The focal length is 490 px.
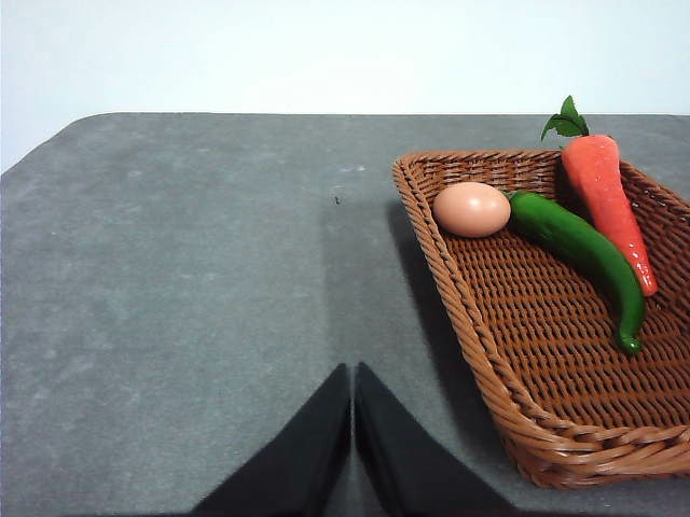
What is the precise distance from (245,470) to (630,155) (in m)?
0.66

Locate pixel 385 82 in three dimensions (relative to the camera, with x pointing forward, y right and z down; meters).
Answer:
(0.701, 0.046, -0.253)

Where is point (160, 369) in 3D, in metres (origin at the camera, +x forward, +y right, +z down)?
(0.285, -0.112, 0.064)

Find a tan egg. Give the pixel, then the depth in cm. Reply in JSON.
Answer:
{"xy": [471, 209], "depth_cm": 37.9}

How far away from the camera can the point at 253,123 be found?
68.0 centimetres

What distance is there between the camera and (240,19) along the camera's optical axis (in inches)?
25.36

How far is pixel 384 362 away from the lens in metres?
0.29

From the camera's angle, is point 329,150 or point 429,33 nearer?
point 329,150

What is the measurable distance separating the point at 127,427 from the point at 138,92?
565 millimetres

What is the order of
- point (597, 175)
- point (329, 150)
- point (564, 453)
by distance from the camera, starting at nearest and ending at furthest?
point (564, 453), point (597, 175), point (329, 150)

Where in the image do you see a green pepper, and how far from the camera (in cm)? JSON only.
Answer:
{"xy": [582, 253], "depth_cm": 34.8}

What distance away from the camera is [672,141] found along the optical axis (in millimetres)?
649

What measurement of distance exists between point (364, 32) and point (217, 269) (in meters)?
0.44

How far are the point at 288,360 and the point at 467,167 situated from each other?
0.23 meters

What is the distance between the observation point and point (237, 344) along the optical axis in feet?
1.00

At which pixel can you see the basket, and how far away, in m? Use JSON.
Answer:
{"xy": [539, 355], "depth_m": 0.285}

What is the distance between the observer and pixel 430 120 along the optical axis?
2.316ft

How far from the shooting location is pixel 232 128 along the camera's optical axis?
2.149 ft

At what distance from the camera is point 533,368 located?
0.909 ft

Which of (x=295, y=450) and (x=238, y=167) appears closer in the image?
(x=295, y=450)

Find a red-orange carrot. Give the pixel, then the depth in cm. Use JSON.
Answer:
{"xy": [609, 199], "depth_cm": 36.5}
